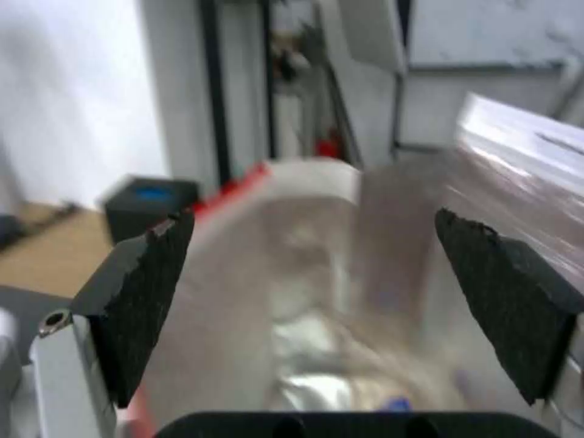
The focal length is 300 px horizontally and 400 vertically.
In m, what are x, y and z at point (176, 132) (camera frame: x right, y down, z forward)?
(-0.312, -0.173, 0.784)

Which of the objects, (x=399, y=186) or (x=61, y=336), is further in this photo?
(x=399, y=186)

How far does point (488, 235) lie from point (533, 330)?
1.00 inches

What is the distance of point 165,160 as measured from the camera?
76.5 centimetres

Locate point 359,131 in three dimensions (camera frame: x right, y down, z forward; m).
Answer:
(0.671, -0.661, 2.978)

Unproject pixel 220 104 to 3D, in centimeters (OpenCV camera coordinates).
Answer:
(-20.0, -23.7, 81.2)

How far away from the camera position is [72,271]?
674 millimetres

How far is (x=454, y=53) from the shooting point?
8.309ft

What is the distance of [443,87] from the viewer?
2739 mm

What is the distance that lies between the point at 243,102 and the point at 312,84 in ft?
4.021

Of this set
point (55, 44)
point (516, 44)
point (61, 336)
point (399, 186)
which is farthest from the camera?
point (516, 44)

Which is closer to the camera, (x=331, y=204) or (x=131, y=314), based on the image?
(x=131, y=314)

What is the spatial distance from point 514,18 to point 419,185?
2.898 meters

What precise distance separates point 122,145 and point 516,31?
2991 millimetres

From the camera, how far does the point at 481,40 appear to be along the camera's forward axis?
246.1cm

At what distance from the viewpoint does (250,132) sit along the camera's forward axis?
1.283m

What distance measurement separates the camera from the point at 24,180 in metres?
0.889

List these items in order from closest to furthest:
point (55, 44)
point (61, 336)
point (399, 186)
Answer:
1. point (61, 336)
2. point (399, 186)
3. point (55, 44)

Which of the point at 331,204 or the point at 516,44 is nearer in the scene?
the point at 331,204

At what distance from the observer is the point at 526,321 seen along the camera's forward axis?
0.271ft

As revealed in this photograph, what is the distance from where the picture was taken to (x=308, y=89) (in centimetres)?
215.1

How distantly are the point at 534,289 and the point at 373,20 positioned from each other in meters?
1.695

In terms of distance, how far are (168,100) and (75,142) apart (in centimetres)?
28.9
